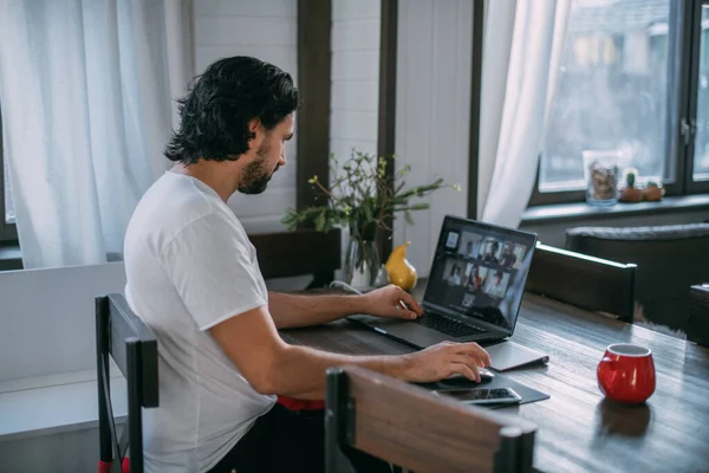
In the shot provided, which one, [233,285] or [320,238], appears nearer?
[233,285]

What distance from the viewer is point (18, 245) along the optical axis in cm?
278

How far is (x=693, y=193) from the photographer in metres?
4.30

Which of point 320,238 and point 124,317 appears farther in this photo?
point 320,238

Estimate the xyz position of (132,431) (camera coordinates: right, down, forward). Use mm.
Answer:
(-386, 339, 1658)

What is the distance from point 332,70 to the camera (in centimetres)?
306

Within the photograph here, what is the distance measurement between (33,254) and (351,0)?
122cm

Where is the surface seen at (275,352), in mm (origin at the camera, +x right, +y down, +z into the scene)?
(-142, 210, 1717)

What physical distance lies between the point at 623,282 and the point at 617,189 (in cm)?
167

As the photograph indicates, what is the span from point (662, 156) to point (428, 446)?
331 centimetres

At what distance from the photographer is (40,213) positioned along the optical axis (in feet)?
8.55

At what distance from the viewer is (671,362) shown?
2006 mm

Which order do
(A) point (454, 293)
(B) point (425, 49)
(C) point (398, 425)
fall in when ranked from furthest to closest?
(B) point (425, 49) > (A) point (454, 293) > (C) point (398, 425)

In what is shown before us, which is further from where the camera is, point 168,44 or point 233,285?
point 168,44

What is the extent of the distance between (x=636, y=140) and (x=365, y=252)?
2.02 m

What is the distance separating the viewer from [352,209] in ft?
8.62

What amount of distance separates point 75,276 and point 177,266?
1.04m

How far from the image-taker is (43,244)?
2.63 metres

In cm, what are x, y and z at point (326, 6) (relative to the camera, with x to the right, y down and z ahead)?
(-9, -73, 301)

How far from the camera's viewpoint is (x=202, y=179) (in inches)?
75.5

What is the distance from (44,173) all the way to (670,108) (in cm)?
281

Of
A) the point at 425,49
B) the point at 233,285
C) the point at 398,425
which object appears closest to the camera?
the point at 398,425

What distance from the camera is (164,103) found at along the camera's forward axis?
2705 mm
